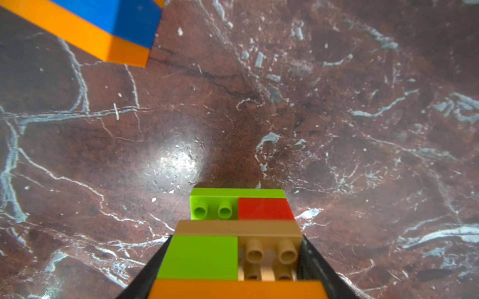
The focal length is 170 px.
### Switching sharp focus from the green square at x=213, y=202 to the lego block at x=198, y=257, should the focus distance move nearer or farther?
Nearer.

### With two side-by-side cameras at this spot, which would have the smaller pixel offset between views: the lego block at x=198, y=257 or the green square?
The green square.

